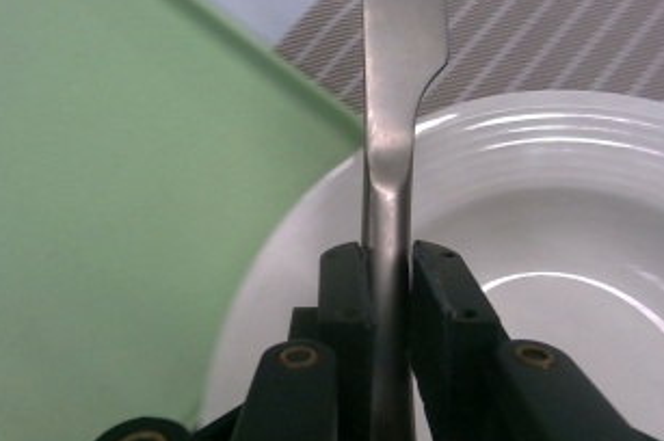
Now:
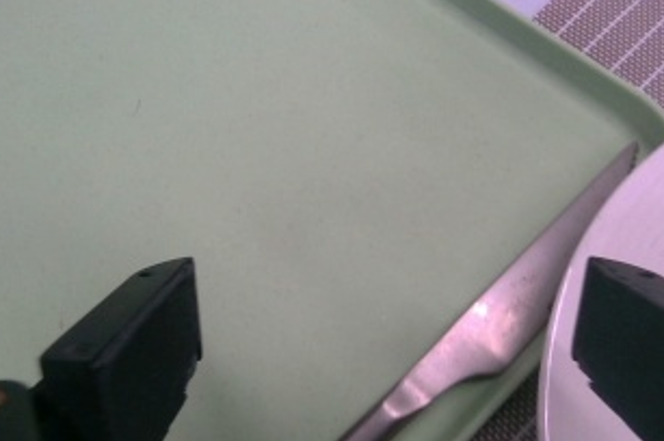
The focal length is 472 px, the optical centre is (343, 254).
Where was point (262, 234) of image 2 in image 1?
[22, 265]
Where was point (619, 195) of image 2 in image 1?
[288, 222]
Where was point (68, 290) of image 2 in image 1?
out of view
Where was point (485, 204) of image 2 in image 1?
[225, 224]
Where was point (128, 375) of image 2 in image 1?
on the gripper
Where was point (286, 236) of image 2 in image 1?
[44, 266]
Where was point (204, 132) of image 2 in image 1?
out of view
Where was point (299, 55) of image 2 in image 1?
[62, 83]
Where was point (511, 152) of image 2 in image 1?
[251, 172]
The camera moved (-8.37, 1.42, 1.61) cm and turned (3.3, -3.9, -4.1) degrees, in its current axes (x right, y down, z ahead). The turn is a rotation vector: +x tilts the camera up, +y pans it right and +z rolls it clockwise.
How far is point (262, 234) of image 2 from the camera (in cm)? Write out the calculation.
Match in image 1: (22, 265)
Lens distortion: small
Without the rotation = (22, 265) rotated by (-3.3, 3.9, 4.1) degrees = (66, 270)
Shift in x = 66 - 262 = -196 px
Pixels from centre = 66 - 343 = -277 px
Depth = (focal length * move right - pixels from centre * move ahead) / shift = (472 * (-8.37) - (-277) * 1.61) / (-196) = (-3950.64 - (-445.97)) / (-196) = -3504.67 / (-196) = 17.9 cm
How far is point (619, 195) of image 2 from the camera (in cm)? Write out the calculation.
Match in image 1: (288, 222)
Lens distortion: small
Without the rotation = (288, 222) rotated by (-3.3, 3.9, 4.1) degrees = (322, 247)
Shift in x = 322 - 619 = -297 px
Pixels from centre = 322 - 343 = -21 px
Depth = (focal length * move right - pixels from centre * move ahead) / shift = (472 * (-8.37) - (-21) * 1.61) / (-297) = (-3950.64 - (-33.81)) / (-297) = -3916.83 / (-297) = 13.2 cm
